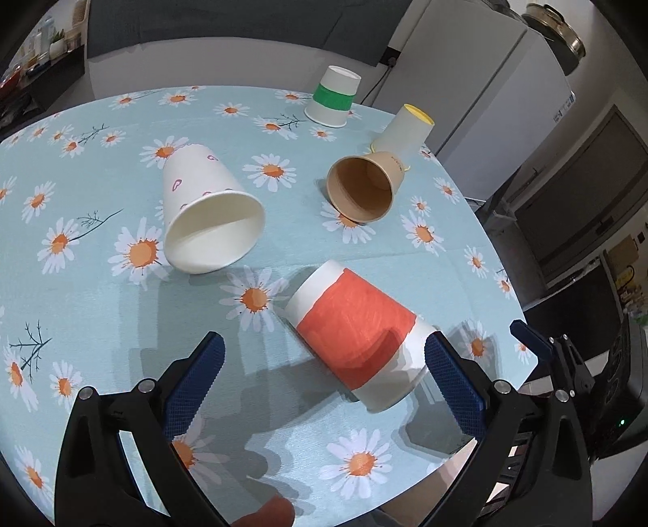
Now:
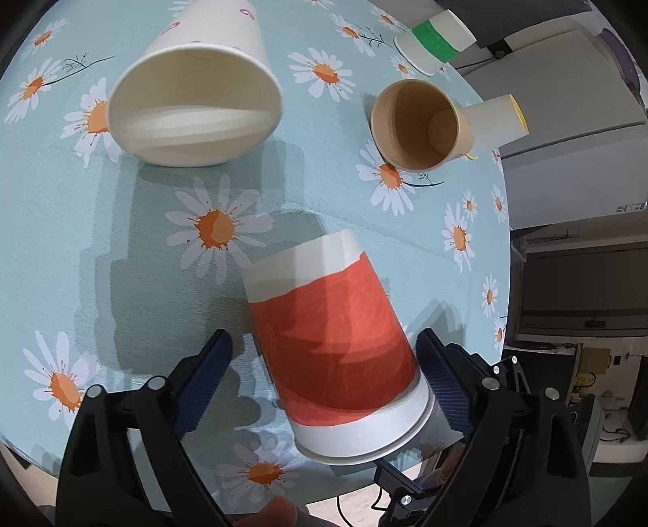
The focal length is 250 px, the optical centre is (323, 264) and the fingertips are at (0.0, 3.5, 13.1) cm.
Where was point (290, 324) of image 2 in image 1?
[322, 322]
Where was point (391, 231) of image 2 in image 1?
[368, 254]
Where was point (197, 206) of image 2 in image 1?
[237, 289]
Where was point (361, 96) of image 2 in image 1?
[303, 175]
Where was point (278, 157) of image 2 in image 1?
[272, 240]
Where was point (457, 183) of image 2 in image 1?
[402, 196]
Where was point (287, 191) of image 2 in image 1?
[288, 259]
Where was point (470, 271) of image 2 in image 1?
[445, 252]
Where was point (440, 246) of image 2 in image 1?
[410, 246]
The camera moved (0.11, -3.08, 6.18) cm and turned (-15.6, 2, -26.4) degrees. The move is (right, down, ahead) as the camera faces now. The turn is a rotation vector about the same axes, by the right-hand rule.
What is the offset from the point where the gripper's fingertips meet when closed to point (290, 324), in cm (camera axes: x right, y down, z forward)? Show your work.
Same point in image 1: (322, 322)
Lens distortion: small
Without the rotation = (322, 322) rotated by (15.6, -2, 26.4) degrees = (304, 247)
Shift in y = 247 − 324 = -77 px
Pixels from centre = 247 − 264 = -17 px
Depth = (focal length × move down − pixels from centre × move ahead) / shift = (250 × (-3.08) − (-17) × 6.18) / (-77) = (-770 − (-105.06)) / (-77) = -664.94 / (-77) = 8.6 cm
Right of the camera = (x − centre x) × depth / focal length = (290 − 323) × 8.6 / 250 = -1.1 cm
Down from the camera = (y − centre y) × depth / focal length = (324 − 264) × 8.6 / 250 = 2.1 cm
From the fingertips = (right, down, depth) − fingertips = (-1.1, 2.1, 8.6) − (0.0, 3.5, 13.1) = (-1.1, -1.4, -4.5) cm
Would closing now pinch that exact spot? no
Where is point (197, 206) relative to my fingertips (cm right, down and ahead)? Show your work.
Same point in image 1: (237, 289)
Lens distortion: too large to triangulate
Depth by eye ≈ 11.2 cm
Right of the camera ≈ -6.3 cm
Down from the camera ≈ -2.9 cm
From the fingertips = (right, down, depth) − fingertips = (-6.3, -2.9, 11.2) − (0.0, 3.5, 13.1) = (-6.3, -6.4, -1.9) cm
Would closing now pinch that exact spot? no
